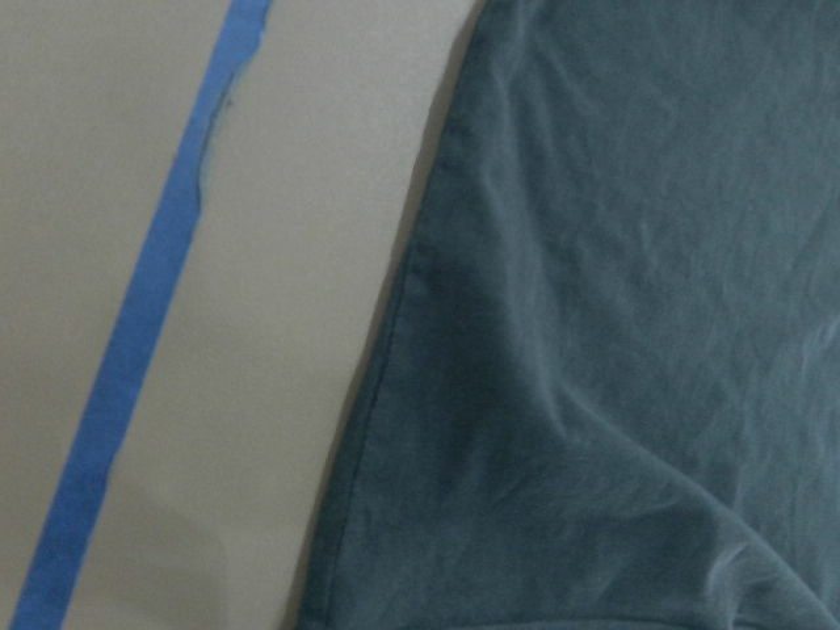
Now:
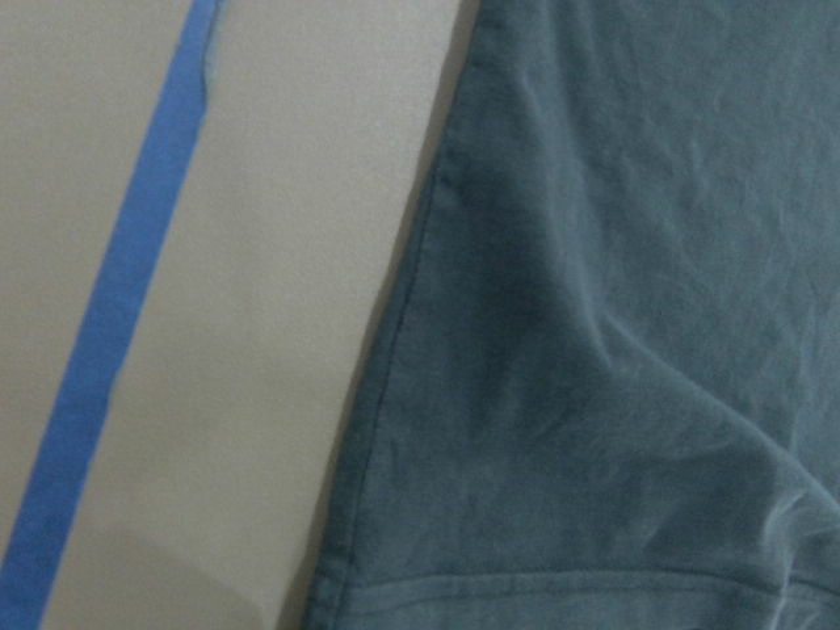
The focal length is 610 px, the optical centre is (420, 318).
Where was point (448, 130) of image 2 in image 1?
[418, 223]
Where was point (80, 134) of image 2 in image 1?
[87, 241]
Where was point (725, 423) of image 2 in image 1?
[671, 482]
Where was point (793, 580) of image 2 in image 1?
[739, 624]
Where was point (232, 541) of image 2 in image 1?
[218, 605]
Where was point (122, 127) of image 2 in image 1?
[125, 234]
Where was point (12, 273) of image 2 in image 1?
[23, 369]
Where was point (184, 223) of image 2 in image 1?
[179, 317]
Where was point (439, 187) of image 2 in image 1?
[410, 276]
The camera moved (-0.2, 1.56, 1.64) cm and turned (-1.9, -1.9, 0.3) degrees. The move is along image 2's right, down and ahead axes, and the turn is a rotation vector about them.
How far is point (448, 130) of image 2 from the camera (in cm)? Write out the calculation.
Match in image 1: (418, 223)
Lens distortion: small
Corrected for the turn = (418, 223) rotated by (1.9, 1.9, -0.3) degrees = (438, 202)
Shift in y = 202 - 130 = 72 px
Pixels from centre = 202 - 318 = -116 px
Depth = (focal length × move down - pixels from centre × move ahead) / shift = (610 × 1.56 - (-116) × 1.64) / 72 = (951.6 - (-190.24)) / 72 = 1141.84 / 72 = 15.9 cm
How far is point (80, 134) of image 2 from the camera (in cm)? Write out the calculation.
Match in image 1: (87, 241)
Lens distortion: small
Corrected for the turn = (87, 241) rotated by (1.9, 1.9, -0.3) degrees = (111, 224)
Shift in y = 224 - 134 = 90 px
Pixels from centre = 224 - 318 = -94 px
Depth = (focal length × move down - pixels from centre × move ahead) / shift = (610 × 1.56 - (-94) × 1.64) / 90 = (951.6 - (-154.16)) / 90 = 1105.76 / 90 = 12.3 cm
